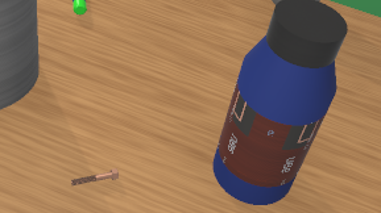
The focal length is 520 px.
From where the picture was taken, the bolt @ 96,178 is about 24.6 centimeters away.
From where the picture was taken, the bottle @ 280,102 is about 20.6 centimeters away.
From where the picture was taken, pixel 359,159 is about 28.5 centimeters away.
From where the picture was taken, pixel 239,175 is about 24.3 centimeters away.
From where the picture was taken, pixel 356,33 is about 37.5 centimeters away.
